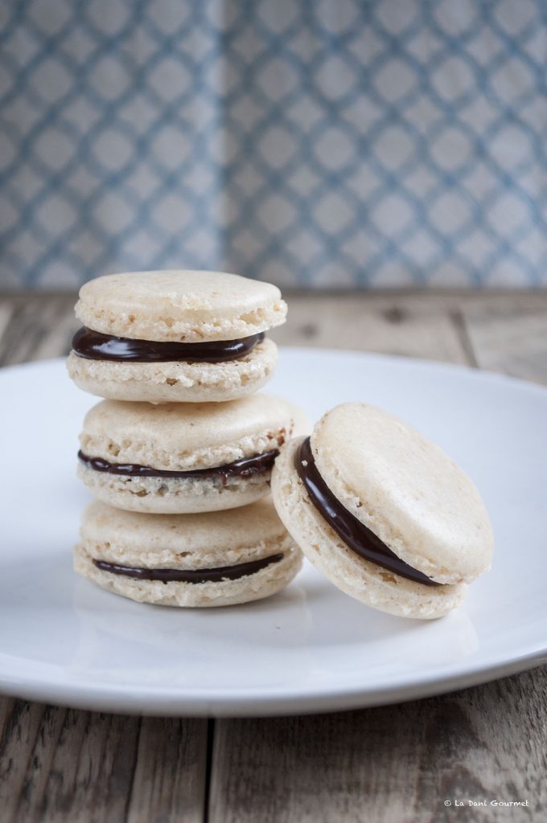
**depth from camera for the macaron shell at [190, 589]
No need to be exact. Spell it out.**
Twenty-nine centimetres

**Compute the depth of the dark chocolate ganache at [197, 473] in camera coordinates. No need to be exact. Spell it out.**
Twenty-nine centimetres

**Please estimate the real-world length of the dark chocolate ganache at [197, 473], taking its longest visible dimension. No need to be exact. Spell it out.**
Four centimetres

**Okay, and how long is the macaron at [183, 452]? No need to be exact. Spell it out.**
Five centimetres

